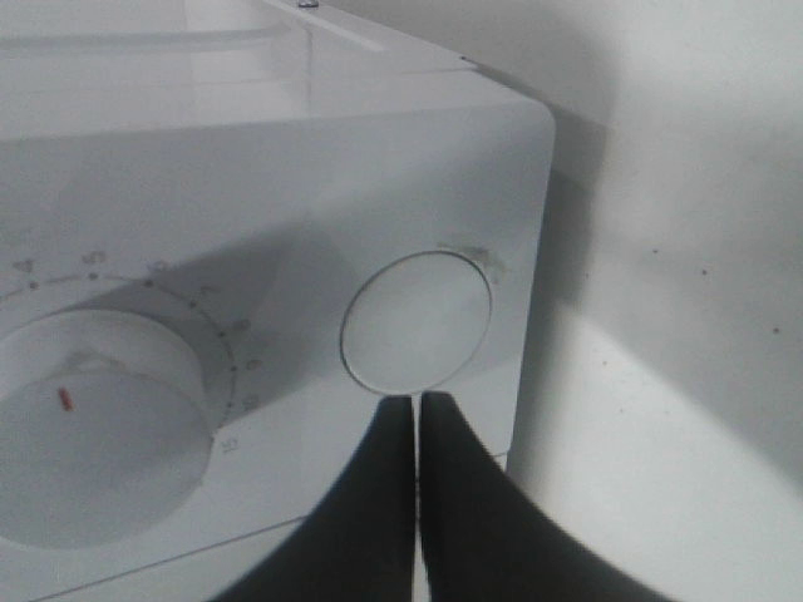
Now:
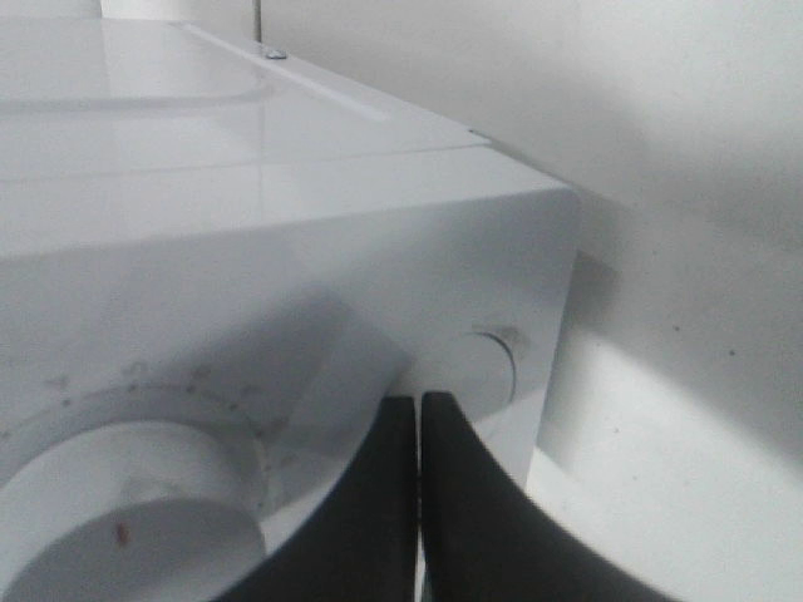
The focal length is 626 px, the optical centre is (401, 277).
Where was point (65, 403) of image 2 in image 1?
[32, 285]
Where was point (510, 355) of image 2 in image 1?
[483, 279]
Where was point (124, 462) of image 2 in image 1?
[80, 339]
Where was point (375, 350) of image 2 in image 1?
[335, 260]
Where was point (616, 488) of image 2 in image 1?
[602, 421]
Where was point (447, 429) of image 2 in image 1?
on the gripper
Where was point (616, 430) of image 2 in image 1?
[602, 363]
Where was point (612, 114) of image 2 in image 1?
[598, 35]
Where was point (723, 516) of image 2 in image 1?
[696, 442]
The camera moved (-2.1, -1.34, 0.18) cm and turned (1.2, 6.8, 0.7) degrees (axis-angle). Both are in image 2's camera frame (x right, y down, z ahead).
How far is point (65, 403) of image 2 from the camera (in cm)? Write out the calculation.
In image 1: (32, 285)
Lens distortion: small
Without the rotation = (32, 285) rotated by (-1.2, -6.8, -0.7) degrees = (-76, 305)
Disparity in x = -76 - 65 = -141 px
Pixels from centre = -76 - 401 = -477 px
Depth = (focal length × move right - pixels from centre × move ahead) / disparity = (626 × (-2.1) - (-477) × 0.18) / (-141) = (-1314.6 - (-85.86)) / (-141) = -1228.74 / (-141) = 8.7 cm
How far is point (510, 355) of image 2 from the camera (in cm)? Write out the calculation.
In image 1: (483, 279)
Lens distortion: small
Without the rotation = (483, 279) rotated by (-1.2, -6.8, -0.7) degrees = (408, 292)
Disparity in x = 408 - 510 = -102 px
Pixels from centre = 408 - 401 = 7 px
Depth = (focal length × move right - pixels from centre × move ahead) / disparity = (626 × (-2.1) - 7 × 0.18) / (-102) = (-1314.6 - 1.26) / (-102) = -1315.86 / (-102) = 12.9 cm
